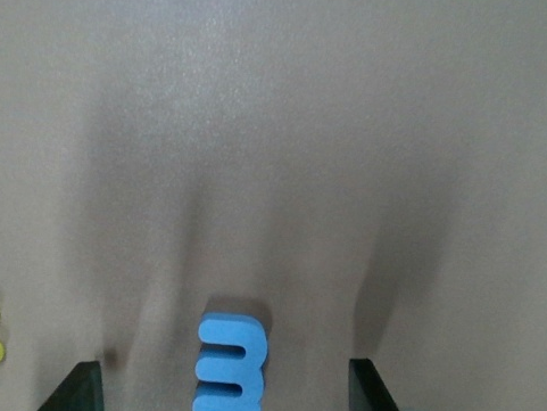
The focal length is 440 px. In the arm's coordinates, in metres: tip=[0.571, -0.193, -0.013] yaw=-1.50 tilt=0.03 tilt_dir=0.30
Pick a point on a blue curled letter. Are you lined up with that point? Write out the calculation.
Blue curled letter: pixel (228, 396)
Where the gripper would land: (226, 368)
Offset right in the picture ≈ 0.001 m
Offset up in the picture ≈ -0.004 m
Picture right, in the arm's axes = (cos(yaw), sin(yaw)) = (cos(-1.50), sin(-1.50)) = (0.071, -0.997)
Picture up, in the arm's axes = (-sin(yaw), cos(yaw)) = (0.997, 0.071)
Move = offset right × picture right + offset up × picture up = 0.001 × (0.071, -0.997) + (-0.004) × (0.997, 0.071) = (-0.004, -0.001) m
Goal = tip + move = (0.571, -0.193) + (-0.004, -0.001) = (0.567, -0.194) m
Length of the move = √((-0.004)² + (-0.001)²) = 0.004 m
Lined up (within 0.02 m)? 0.004 < 0.02, so yes
